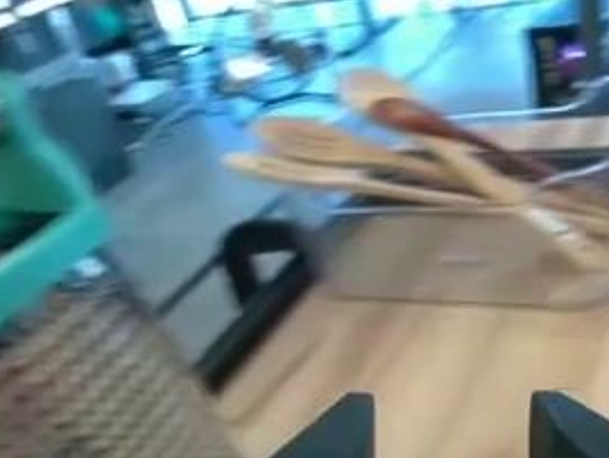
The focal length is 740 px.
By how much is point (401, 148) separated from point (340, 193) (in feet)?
0.333

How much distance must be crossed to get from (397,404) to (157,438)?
181mm

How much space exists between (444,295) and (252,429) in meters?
0.172

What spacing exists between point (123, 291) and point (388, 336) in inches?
9.97

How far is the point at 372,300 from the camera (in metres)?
0.562

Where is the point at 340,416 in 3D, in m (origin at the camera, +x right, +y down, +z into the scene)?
(0.005, 0.024, 0.094)

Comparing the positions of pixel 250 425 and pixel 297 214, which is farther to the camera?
pixel 297 214

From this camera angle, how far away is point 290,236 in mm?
623

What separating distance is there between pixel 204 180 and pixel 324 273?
9.594 feet

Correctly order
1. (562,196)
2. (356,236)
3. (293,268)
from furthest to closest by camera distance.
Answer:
(293,268), (356,236), (562,196)

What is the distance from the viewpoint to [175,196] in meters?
3.378

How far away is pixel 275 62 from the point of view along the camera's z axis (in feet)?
13.174

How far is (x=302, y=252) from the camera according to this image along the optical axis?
0.619 meters

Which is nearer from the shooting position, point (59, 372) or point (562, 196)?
point (59, 372)

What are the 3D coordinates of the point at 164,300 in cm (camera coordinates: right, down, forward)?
(-46.3, 24.4, 252.2)

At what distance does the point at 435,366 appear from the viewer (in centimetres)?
46.9

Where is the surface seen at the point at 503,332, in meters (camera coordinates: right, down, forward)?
(0.135, 0.069, 0.479)

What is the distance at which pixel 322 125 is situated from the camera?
61.1 centimetres

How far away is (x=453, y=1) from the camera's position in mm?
4430

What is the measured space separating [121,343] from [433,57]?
12.468 ft

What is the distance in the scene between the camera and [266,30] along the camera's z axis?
13.451 feet

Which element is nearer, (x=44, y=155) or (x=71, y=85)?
(x=44, y=155)

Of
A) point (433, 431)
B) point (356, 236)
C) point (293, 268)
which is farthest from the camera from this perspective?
point (293, 268)
